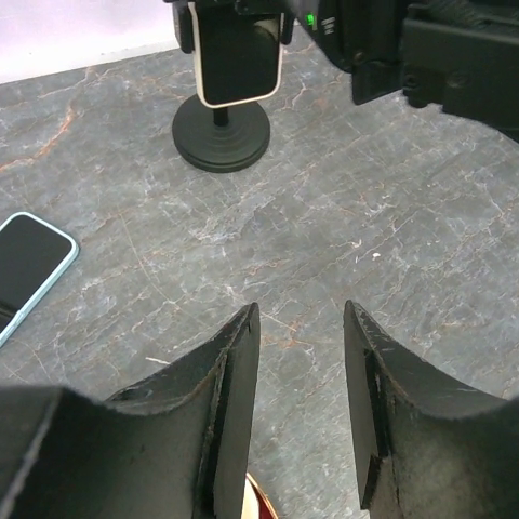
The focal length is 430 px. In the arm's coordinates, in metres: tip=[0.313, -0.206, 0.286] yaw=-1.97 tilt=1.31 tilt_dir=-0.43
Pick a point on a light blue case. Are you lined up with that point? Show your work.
Light blue case: pixel (9, 285)
Going straight down, the gripper lands at: (273, 401)
Offset right in the picture ~ -0.254 m
Offset up in the picture ~ 0.098 m
Picture right, in the arm's axes = (cos(yaw), sin(yaw)) = (cos(-1.97), sin(-1.97)) = (-0.389, -0.921)
Picture up, in the arm's axes = (-sin(yaw), cos(yaw)) = (0.921, -0.389)
Move = offset right * picture right + offset up * picture up = -0.254 * (-0.389, -0.921) + 0.098 * (0.921, -0.389) = (0.189, 0.196) m
New position = tip + move = (0.313, -0.206) + (0.189, 0.196) = (0.502, -0.010) m
Distance to move = sqrt(0.189**2 + 0.196**2) = 0.272 m
Lined up (within 0.02 m)? 0.272 >= 0.02, so no
